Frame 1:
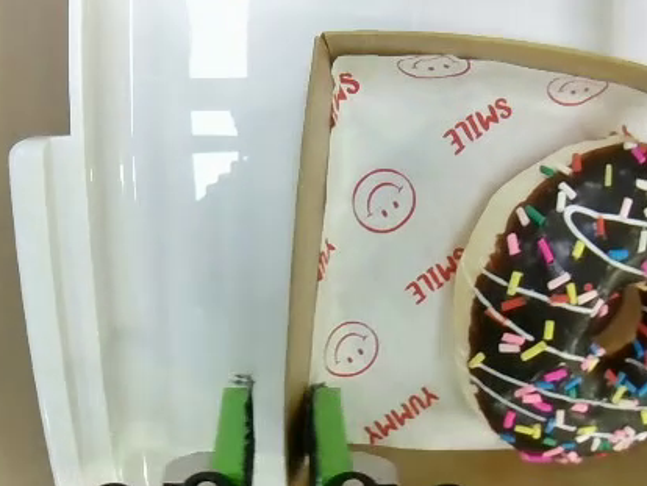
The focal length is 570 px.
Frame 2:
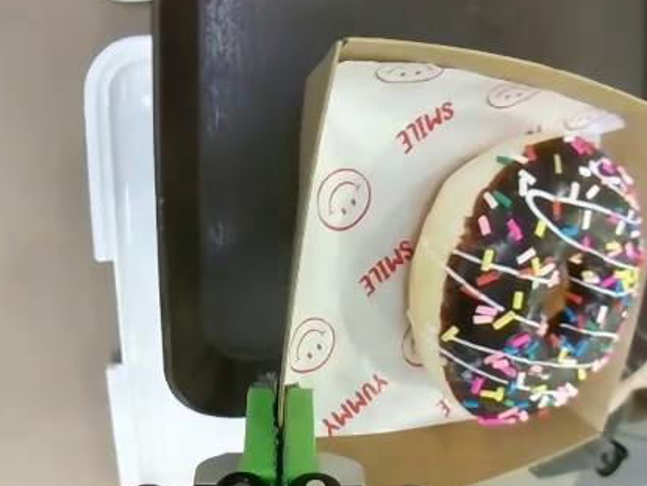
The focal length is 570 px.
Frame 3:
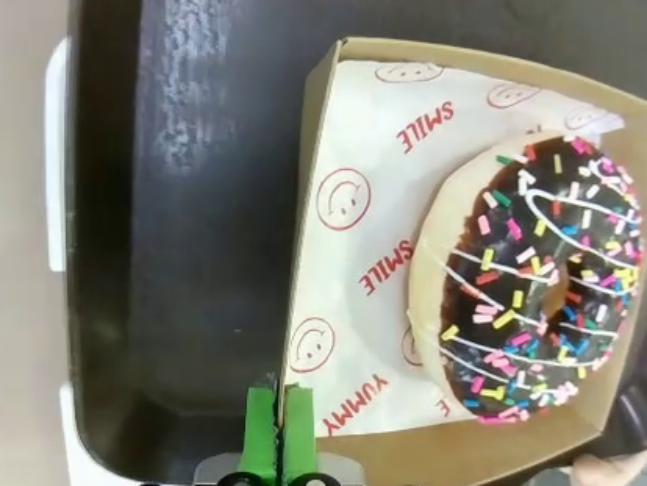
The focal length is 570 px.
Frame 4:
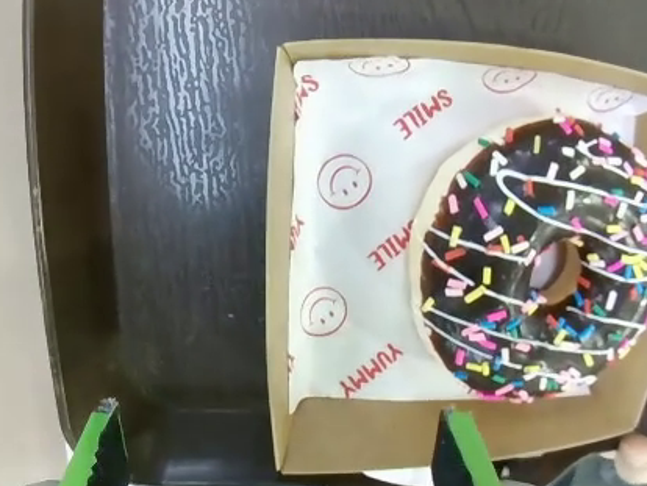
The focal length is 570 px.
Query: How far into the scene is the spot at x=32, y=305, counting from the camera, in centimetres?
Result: The spot at x=32, y=305 sits about 40.5 centimetres away.
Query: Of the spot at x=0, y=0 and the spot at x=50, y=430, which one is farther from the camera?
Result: The spot at x=50, y=430 is deeper.
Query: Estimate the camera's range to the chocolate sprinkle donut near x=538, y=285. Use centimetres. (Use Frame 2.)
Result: That's 16.3 centimetres.
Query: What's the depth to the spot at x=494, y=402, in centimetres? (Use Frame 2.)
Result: That's 17.3 centimetres.
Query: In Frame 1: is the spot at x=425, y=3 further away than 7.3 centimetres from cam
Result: Yes
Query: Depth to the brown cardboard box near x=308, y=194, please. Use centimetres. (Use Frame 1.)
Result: Depth: 14.8 centimetres.
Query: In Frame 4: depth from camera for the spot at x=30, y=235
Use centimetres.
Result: Looks like 39.1 centimetres.
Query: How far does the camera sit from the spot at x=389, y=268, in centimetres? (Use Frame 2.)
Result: Looks like 18.2 centimetres.
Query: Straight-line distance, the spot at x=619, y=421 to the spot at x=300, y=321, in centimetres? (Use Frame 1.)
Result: Estimated: 9.8 centimetres.
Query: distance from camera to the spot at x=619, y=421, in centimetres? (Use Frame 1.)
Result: I'd estimate 14.5 centimetres.
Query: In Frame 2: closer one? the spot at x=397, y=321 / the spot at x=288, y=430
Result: The spot at x=288, y=430 is closer.
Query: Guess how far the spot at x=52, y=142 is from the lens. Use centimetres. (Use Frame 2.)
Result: Estimated at 43.1 centimetres.
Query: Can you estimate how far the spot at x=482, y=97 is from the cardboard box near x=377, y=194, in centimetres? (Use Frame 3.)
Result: 4.8 centimetres
